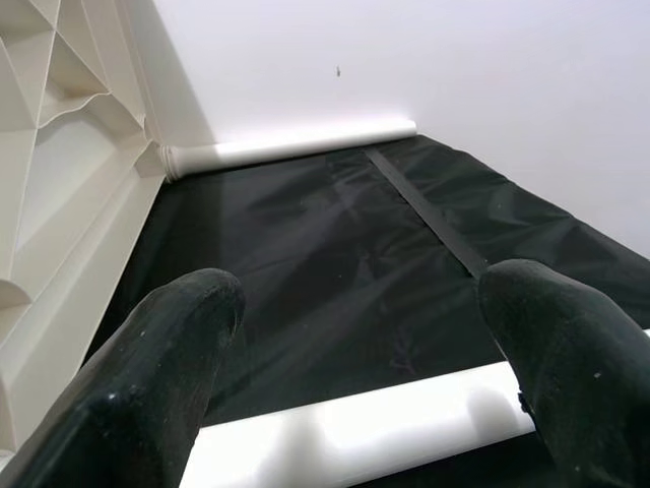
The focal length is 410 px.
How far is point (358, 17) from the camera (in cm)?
53.9
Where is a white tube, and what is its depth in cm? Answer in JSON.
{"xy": [184, 162], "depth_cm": 59.3}
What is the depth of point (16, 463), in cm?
5.2
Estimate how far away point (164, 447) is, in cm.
6.3
